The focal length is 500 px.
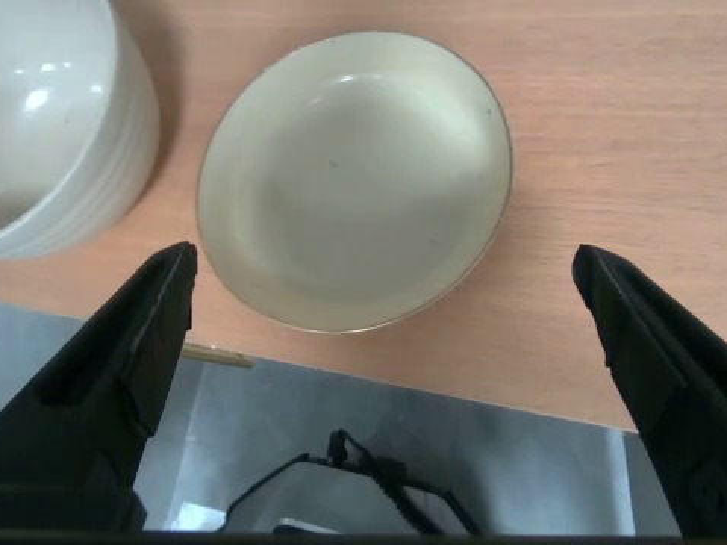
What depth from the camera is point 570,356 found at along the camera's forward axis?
0.20 m

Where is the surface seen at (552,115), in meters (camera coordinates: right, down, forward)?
(0.089, -0.074, 0.234)

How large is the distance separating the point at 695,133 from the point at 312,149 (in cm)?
17.7

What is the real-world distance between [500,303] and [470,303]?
1.3 cm

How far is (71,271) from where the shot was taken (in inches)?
10.86

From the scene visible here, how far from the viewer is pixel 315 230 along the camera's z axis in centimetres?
24.5

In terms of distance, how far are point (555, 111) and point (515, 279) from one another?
0.281 feet

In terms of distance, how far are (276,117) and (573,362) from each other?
19.5cm

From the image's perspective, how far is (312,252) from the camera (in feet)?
0.79

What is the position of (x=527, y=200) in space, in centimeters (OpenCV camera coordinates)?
(7.4, -3.2, 22.4)

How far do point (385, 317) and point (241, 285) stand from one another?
71mm

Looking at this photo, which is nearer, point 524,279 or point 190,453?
point 524,279

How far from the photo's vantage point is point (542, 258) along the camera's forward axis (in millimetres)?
214

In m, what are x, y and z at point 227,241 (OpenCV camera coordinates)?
(-0.069, -0.016, 0.251)

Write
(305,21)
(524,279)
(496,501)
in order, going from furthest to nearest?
(496,501)
(305,21)
(524,279)

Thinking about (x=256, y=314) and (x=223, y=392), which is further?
(x=223, y=392)

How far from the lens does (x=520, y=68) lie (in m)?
0.25

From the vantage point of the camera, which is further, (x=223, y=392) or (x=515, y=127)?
(x=223, y=392)

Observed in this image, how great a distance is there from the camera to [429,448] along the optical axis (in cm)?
92.5

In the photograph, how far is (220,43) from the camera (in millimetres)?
305

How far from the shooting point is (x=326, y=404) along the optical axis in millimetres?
993

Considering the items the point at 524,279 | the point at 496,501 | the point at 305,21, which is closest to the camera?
the point at 524,279

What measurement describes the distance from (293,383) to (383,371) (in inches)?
33.12
